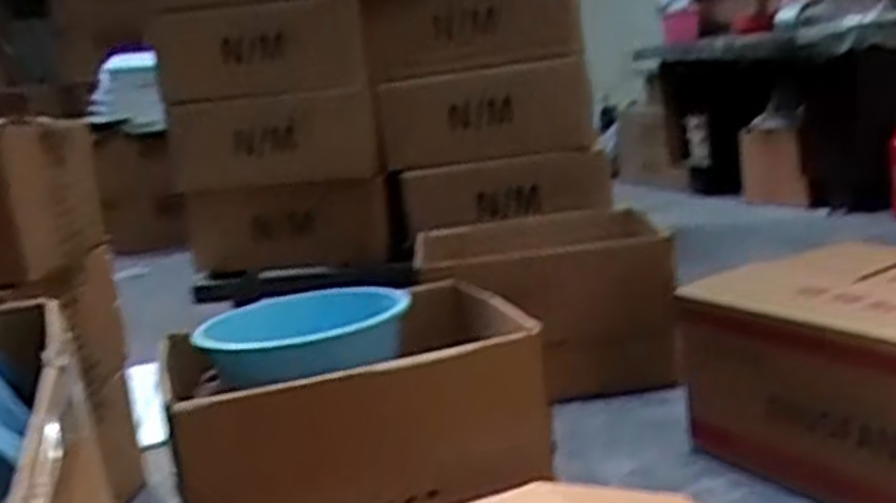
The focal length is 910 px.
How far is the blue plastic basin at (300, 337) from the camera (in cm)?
172.9
